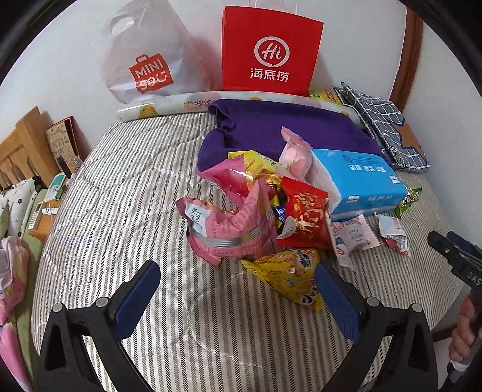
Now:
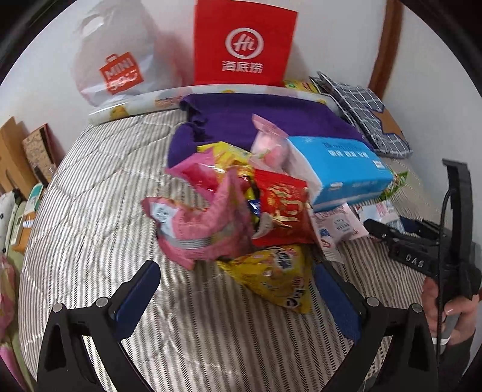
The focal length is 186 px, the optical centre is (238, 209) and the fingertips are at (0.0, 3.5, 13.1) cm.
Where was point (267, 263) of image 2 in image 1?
[291, 262]
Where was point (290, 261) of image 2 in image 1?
[310, 261]
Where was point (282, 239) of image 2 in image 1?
[303, 242]
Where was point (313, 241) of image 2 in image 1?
[329, 247]
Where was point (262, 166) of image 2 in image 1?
[288, 176]
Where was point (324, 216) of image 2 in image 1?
[341, 226]
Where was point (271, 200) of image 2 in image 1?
[297, 206]
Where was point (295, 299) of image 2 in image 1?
[310, 297]
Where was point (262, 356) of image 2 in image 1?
[273, 350]
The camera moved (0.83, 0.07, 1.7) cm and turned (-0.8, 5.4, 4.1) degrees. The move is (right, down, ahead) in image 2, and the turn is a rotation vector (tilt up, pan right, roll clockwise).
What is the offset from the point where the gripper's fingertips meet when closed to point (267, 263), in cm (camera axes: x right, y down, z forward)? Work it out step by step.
Match in image 1: (291, 262)
Lens distortion: small
Without the rotation = (291, 262) rotated by (0.8, -5.4, -4.1) degrees = (276, 255)
Shift in x = 276 - 267 = 9 px, too small to triangulate
Depth by eye: about 12.2 cm
Right of the camera: about 2.0 cm
Down from the camera: about 3.7 cm
From the fingertips = (right, down, depth) - fingertips = (2.0, 3.7, 12.2) - (0.0, 3.5, 13.1) = (2.0, 0.2, -0.9) cm
Between the fingers? yes
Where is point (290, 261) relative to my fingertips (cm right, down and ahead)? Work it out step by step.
Match in image 1: (310, 261)
Lens distortion: small
Without the rotation = (310, 261) rotated by (0.8, -5.4, -4.1) degrees = (294, 252)
Shift in y = 252 - 261 = -9 px, too small to triangulate
Depth by eye: about 12.2 cm
Right of the camera: about 3.6 cm
Down from the camera: about 3.6 cm
From the fingertips = (right, down, depth) - fingertips = (3.6, 3.6, 12.2) - (0.0, 3.5, 13.1) = (3.6, 0.1, -0.9) cm
Between the fingers? maybe
